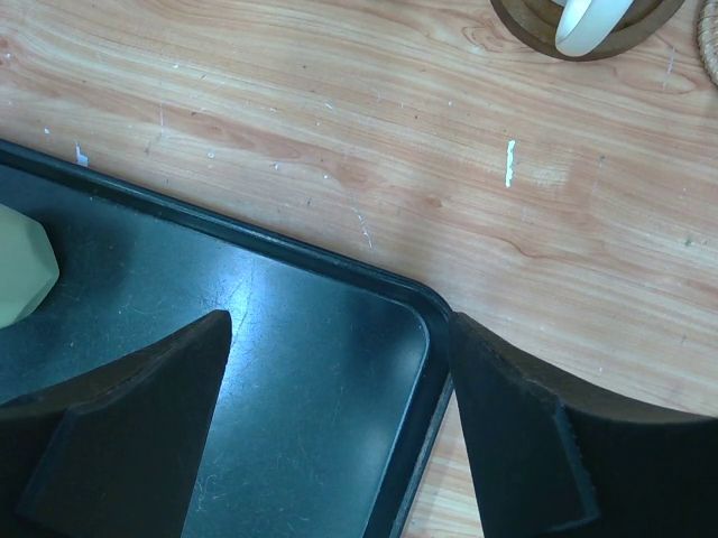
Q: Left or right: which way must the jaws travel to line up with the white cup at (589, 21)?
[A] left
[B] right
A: B
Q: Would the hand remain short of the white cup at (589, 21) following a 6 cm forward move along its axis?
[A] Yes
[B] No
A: A
